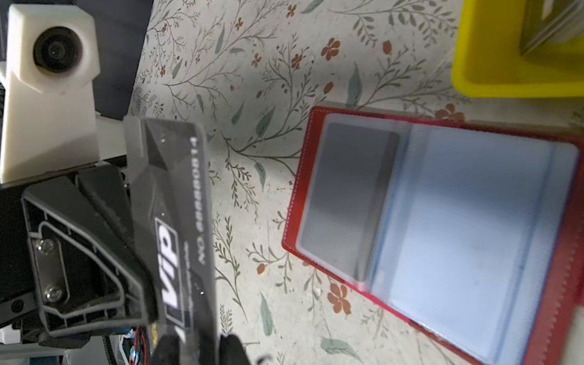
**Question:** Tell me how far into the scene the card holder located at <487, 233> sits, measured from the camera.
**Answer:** 198 millimetres

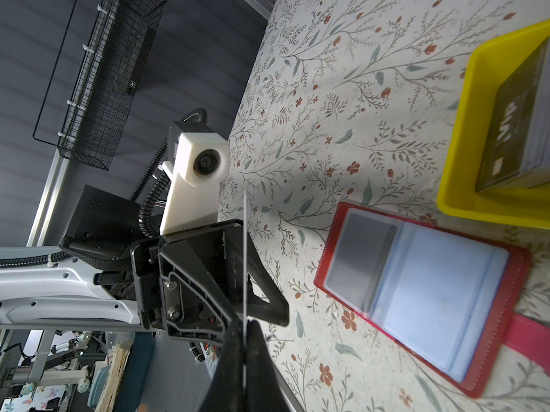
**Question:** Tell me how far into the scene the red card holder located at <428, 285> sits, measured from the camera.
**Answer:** 212 millimetres

